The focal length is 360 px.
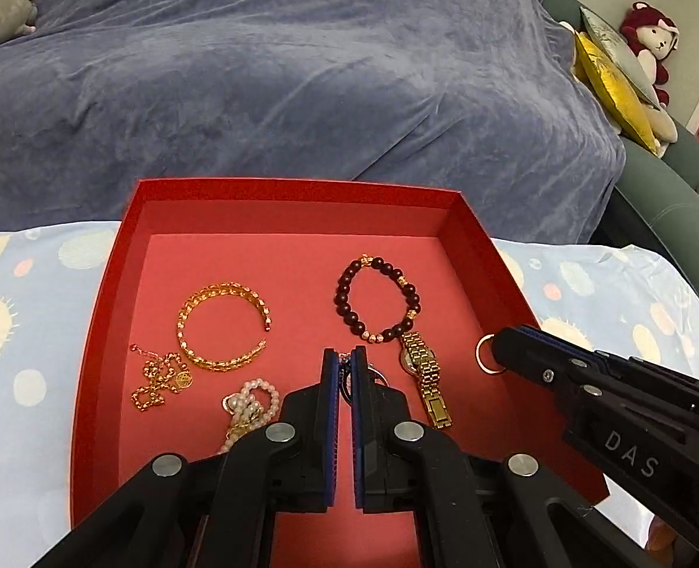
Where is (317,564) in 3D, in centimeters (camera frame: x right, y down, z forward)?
(-1.5, 13.5, 13.7)

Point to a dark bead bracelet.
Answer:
(376, 296)

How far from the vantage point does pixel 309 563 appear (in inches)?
5.38

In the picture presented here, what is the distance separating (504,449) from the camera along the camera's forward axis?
0.195 meters

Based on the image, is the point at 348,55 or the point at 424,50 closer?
the point at 348,55

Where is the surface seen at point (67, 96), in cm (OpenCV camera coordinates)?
(-51.8, -33.7, 45.2)

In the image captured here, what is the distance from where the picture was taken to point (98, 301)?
0.148 meters

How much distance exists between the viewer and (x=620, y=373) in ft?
0.418

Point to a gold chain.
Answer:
(161, 385)

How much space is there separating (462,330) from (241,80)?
0.560 metres

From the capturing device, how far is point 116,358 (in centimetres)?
16.6

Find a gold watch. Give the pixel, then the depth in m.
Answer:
(427,385), 0.210 m

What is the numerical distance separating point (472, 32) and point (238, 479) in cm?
123.2

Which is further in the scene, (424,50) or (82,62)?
(424,50)

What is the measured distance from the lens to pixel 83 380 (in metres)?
0.124

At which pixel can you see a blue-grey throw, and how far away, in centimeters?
(259, 52), 56.9 centimeters

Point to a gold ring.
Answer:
(487, 353)

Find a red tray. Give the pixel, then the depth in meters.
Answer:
(108, 287), 0.161 meters

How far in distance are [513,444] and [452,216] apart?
0.588ft

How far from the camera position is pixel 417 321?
247mm

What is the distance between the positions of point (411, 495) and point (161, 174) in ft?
2.252

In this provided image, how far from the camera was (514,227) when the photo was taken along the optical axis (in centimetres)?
85.1
